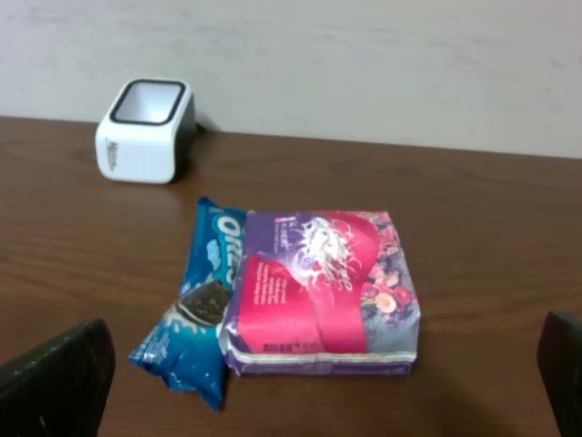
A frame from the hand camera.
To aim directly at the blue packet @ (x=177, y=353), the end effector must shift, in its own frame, down.
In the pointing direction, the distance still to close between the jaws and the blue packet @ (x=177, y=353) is 4.6 inches.
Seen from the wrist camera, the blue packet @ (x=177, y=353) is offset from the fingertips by 3.3 inches left.
